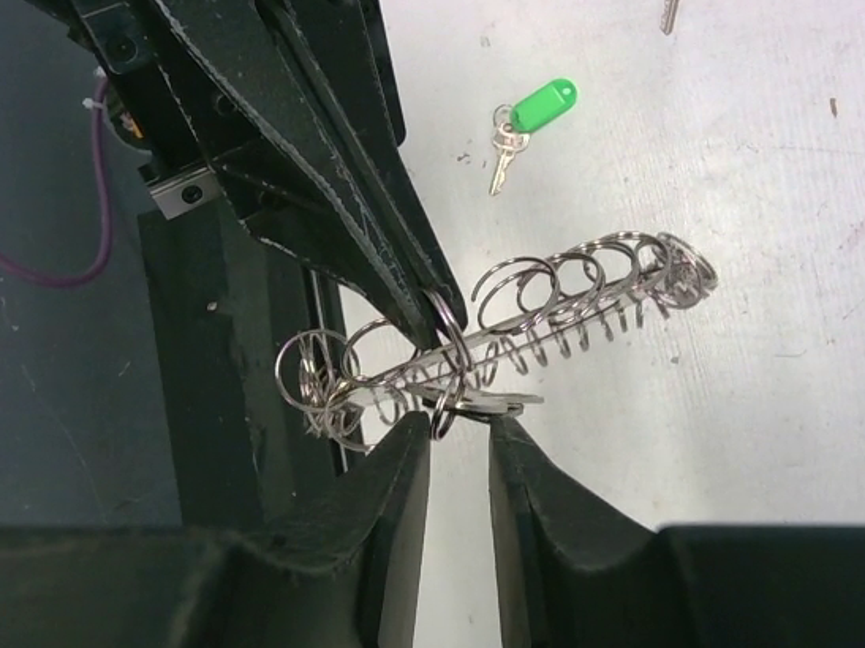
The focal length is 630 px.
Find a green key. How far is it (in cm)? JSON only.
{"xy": [546, 105], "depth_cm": 42.1}
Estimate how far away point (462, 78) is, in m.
0.441
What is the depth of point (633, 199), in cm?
41.2
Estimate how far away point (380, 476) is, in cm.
10.0
